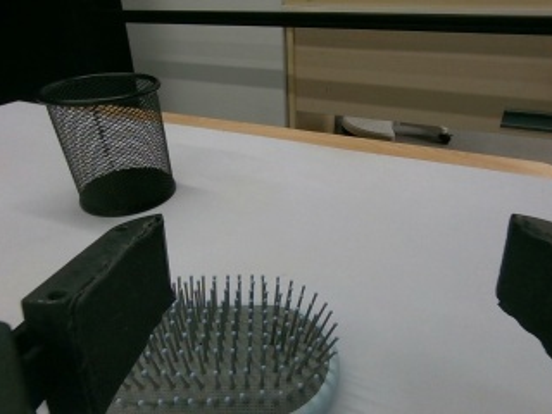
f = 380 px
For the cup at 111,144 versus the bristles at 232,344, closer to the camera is the bristles.
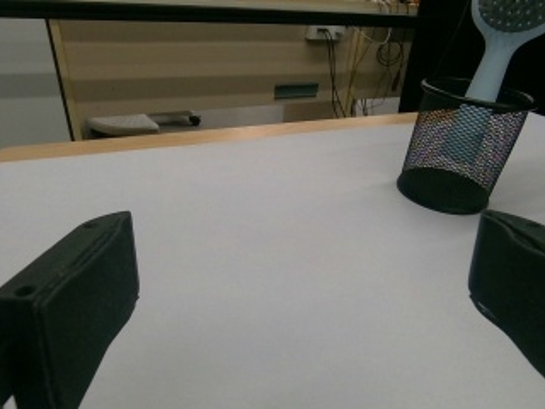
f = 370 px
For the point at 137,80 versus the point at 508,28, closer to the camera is the point at 508,28.
